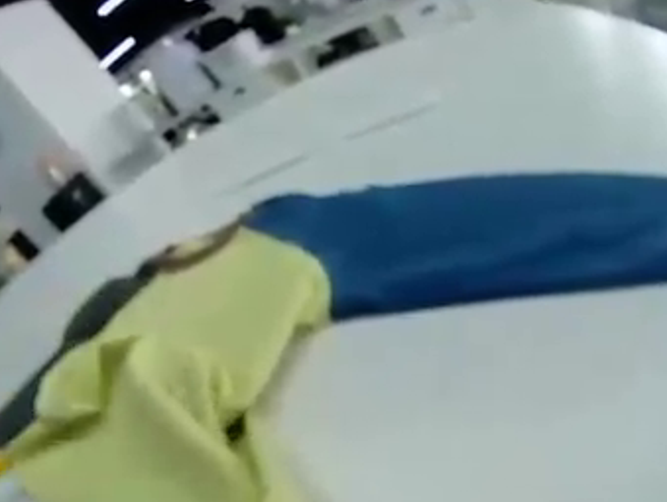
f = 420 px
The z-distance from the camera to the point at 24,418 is 1.1 ft.
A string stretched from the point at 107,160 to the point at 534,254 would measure 10.0 ft.
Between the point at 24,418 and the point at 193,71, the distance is 7.8 ft.
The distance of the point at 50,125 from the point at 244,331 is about 9.4 ft.
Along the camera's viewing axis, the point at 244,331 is 0.8 ft out.
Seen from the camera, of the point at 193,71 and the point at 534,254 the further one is the point at 193,71.
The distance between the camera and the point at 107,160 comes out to 8.6 ft.
